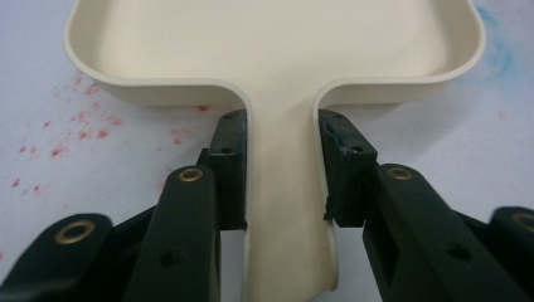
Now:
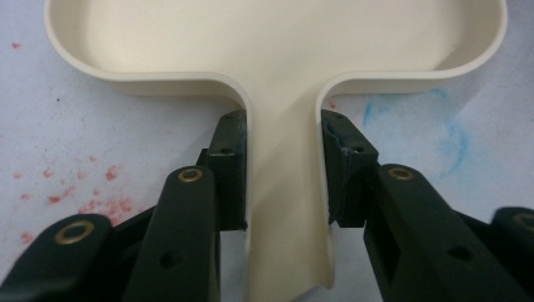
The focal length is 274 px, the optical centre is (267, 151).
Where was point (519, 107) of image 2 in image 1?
out of view
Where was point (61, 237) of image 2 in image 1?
on the gripper
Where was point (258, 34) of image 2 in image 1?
out of view
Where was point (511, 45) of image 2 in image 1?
out of view
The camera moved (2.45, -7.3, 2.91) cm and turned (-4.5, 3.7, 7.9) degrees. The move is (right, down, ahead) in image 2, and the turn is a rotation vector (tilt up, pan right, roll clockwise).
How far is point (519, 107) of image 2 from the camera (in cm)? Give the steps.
Same point in image 1: out of view, so can't triangulate
Depth by eye: about 12.1 cm
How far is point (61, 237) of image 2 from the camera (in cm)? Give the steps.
Same point in image 1: it moves with the camera, so can't triangulate
Depth by eye: about 4.9 cm
